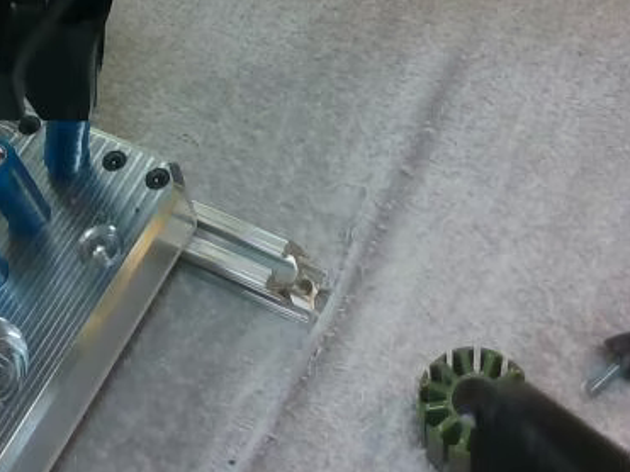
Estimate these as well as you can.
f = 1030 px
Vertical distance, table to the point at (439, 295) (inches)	0
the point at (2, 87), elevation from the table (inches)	7
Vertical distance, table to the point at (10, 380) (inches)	2
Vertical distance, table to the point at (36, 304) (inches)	2
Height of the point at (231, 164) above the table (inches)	0
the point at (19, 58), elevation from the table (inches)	7
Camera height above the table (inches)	16
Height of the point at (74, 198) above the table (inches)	2
